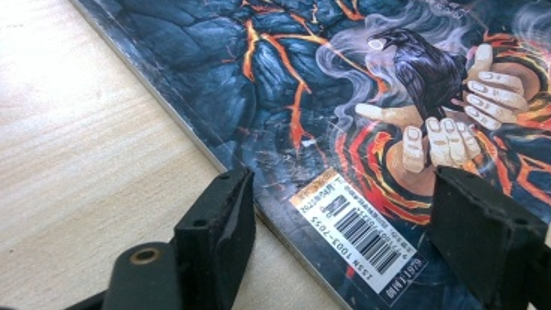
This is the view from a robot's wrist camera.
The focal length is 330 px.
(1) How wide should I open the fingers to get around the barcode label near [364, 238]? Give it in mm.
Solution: Approximately 16 millimetres.
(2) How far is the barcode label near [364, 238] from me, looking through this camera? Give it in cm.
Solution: 9.1 centimetres.
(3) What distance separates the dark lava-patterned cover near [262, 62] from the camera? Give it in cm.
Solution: 13.3 centimetres or so.
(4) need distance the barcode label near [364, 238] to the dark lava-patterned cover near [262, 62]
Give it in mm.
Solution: Around 83 millimetres.
